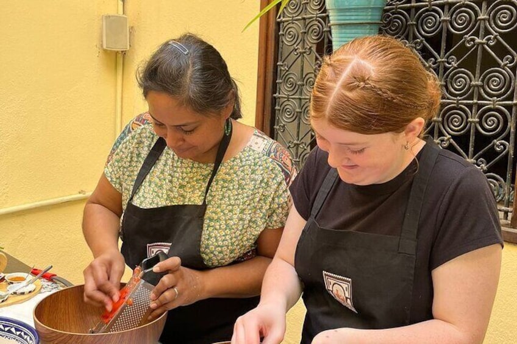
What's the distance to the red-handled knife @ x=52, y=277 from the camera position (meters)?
1.60 m.
